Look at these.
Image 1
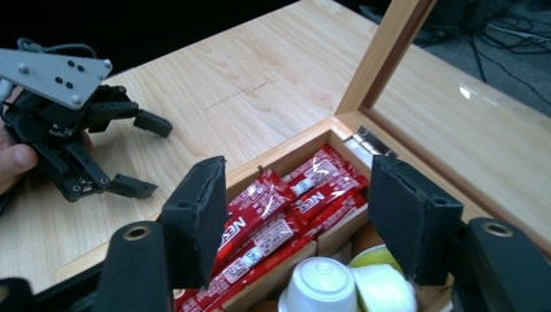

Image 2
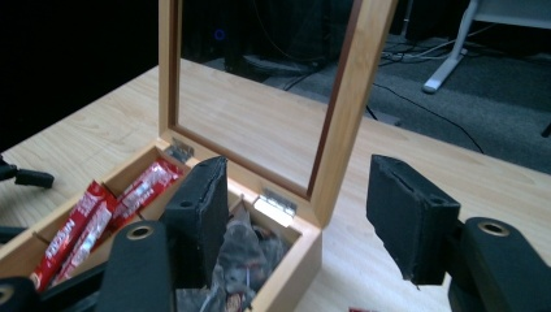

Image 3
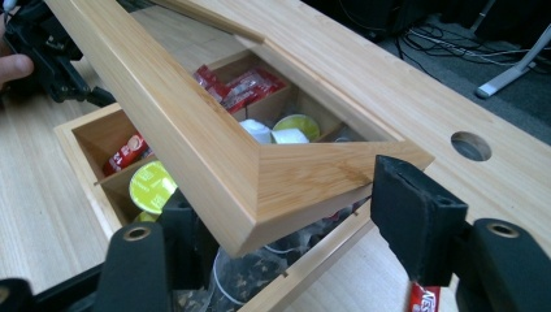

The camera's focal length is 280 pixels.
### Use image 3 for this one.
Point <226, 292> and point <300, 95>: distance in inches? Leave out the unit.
8.0

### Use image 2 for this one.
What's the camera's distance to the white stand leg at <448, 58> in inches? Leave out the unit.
64.5

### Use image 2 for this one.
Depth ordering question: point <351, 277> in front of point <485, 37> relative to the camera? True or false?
True

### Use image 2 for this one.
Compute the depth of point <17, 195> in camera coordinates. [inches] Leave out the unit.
15.7

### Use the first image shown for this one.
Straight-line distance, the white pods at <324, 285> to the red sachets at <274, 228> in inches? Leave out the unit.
1.8

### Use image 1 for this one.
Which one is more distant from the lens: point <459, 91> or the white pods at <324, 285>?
point <459, 91>

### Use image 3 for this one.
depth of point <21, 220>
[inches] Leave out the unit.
10.5

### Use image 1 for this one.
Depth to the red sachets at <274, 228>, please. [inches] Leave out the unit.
7.3

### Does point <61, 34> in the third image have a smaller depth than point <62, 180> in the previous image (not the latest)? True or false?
True

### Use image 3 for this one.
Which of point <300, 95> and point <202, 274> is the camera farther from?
point <300, 95>

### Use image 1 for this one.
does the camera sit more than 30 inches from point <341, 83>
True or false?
False

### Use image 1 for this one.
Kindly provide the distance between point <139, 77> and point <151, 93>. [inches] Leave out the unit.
1.8

